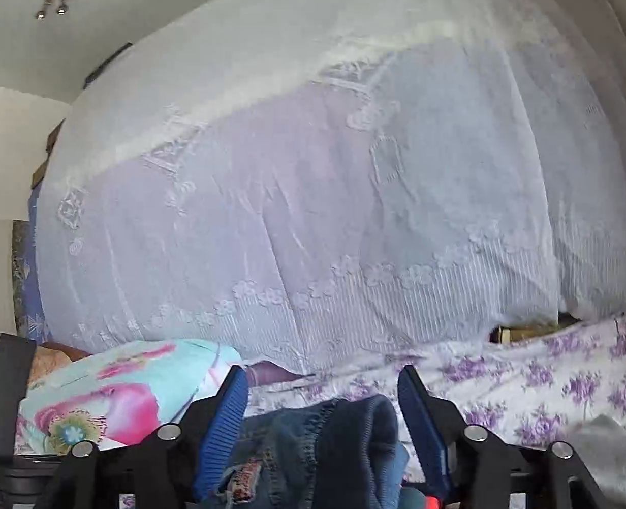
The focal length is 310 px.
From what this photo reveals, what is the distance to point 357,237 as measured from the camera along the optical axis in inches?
20.01

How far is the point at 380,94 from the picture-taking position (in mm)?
502

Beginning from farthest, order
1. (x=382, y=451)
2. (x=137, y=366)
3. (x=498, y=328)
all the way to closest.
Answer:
1. (x=137, y=366)
2. (x=498, y=328)
3. (x=382, y=451)

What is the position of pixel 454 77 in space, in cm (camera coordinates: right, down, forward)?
(23.7, -31.7, 44.2)

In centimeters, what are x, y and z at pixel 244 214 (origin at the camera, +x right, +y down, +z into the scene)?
(-13.5, -8.0, 60.5)

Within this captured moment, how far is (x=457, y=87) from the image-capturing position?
437 mm

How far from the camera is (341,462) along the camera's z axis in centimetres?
14.5

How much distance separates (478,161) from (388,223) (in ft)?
0.57

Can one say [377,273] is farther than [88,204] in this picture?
No

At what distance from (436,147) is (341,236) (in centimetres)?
21.6

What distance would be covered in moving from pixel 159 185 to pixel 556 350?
2.761 ft

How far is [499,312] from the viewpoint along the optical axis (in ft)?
1.30

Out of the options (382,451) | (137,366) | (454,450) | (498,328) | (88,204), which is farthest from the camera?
(88,204)

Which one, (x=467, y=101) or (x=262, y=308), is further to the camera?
(x=262, y=308)

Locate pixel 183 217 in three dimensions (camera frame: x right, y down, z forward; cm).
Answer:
(-28.7, -8.7, 65.2)

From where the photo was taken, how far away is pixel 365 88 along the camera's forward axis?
1.693 ft

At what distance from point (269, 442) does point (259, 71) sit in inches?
27.11

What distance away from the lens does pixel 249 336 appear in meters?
0.62

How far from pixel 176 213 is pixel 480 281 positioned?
2.035ft

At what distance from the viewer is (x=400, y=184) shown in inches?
18.58

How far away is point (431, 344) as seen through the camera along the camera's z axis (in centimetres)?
43.2

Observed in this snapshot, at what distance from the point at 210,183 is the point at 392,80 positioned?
41.5cm

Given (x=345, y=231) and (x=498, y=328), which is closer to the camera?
(x=498, y=328)
